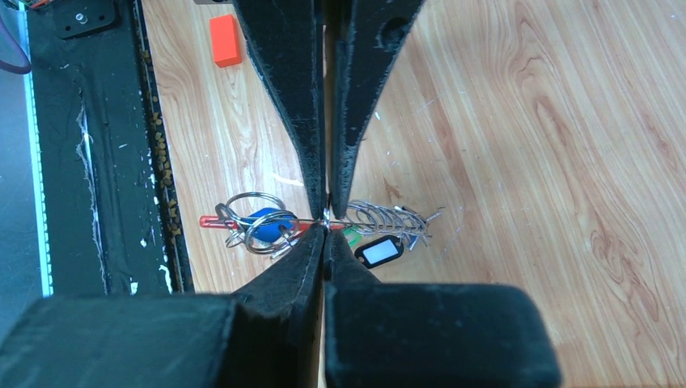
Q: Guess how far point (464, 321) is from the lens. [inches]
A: 1.3 inches
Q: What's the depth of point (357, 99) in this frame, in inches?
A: 4.0 inches
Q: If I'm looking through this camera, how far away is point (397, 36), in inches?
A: 3.4 inches
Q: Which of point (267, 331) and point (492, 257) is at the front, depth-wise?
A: point (267, 331)
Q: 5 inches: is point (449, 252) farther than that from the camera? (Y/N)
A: Y
